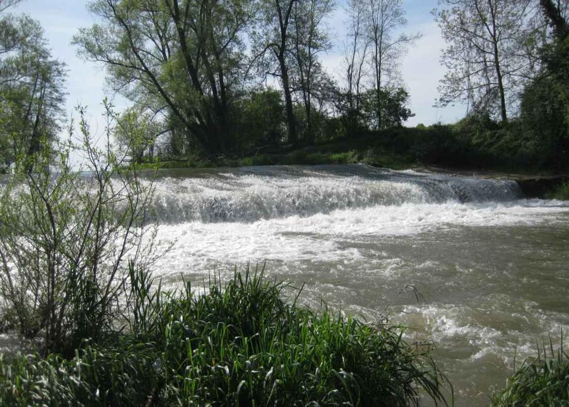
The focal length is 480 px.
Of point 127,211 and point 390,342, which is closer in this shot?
point 390,342

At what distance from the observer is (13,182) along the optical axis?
4.23 metres

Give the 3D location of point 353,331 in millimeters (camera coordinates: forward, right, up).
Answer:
(3457, 494, -923)

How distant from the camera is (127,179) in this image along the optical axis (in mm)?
4164

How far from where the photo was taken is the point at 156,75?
26.0m

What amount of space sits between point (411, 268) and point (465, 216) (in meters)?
6.25

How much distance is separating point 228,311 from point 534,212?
12138 millimetres

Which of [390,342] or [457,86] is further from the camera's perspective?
[457,86]

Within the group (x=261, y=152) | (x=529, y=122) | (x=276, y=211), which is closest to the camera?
(x=276, y=211)

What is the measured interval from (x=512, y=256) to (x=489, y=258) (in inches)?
17.5

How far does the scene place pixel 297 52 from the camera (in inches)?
1110

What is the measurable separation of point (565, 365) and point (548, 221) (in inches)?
398

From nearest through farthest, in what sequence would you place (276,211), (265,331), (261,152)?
(265,331), (276,211), (261,152)

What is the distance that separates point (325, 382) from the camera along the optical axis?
9.88 ft

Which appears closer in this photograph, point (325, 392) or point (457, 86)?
point (325, 392)

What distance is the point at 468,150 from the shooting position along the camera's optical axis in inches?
838

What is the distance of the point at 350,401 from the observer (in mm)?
2959

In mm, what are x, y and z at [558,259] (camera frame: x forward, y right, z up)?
(8172, 4659, -960)

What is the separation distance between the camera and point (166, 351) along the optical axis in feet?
10.7

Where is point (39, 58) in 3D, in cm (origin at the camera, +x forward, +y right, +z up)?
(2658, -1358, 805)

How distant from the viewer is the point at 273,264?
26.7ft

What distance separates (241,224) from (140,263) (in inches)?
309

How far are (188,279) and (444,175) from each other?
14292mm
